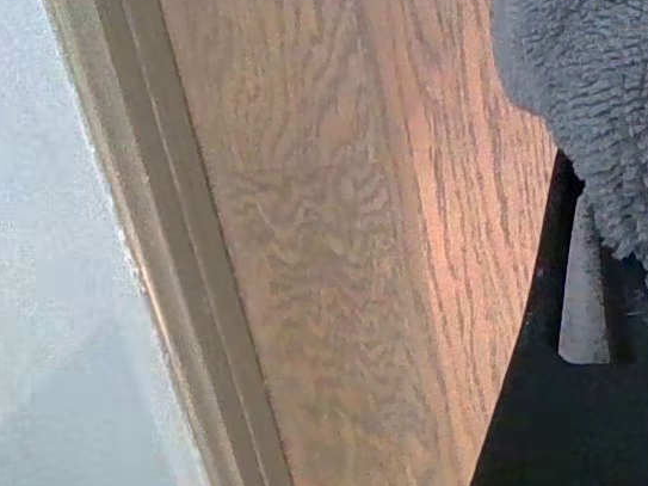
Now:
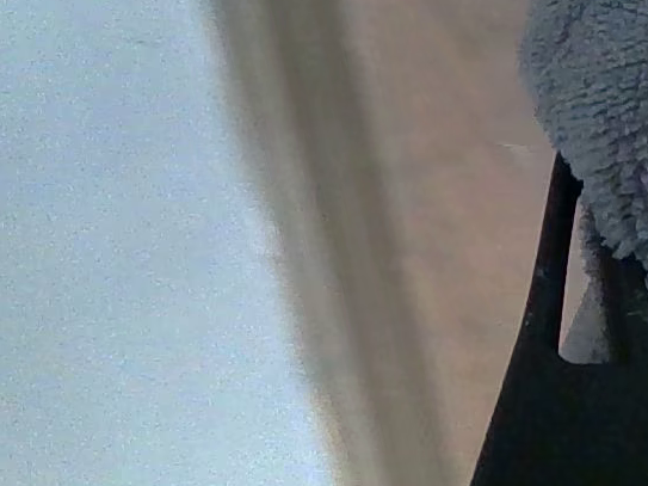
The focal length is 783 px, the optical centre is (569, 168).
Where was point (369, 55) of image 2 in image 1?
out of view
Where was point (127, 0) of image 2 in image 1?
out of view
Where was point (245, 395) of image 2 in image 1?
out of view
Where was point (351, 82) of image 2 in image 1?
out of view
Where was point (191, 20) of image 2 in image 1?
out of view
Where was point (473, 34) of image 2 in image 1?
out of view
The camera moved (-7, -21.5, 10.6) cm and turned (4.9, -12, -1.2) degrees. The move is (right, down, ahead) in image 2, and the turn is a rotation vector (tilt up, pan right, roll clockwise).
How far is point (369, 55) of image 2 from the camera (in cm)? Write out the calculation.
Match in image 1: out of view, so can't triangulate
Depth ~ 31.9 cm
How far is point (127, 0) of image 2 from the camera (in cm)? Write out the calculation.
Match in image 1: out of view, so can't triangulate
Depth ~ 22.6 cm
